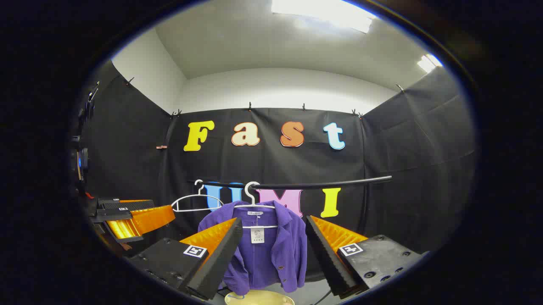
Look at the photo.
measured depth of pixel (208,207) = 86 centimetres
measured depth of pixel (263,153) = 100 centimetres
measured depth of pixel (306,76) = 179 centimetres
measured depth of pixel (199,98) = 155 centimetres
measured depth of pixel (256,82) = 167 centimetres
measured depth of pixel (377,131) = 97 centimetres
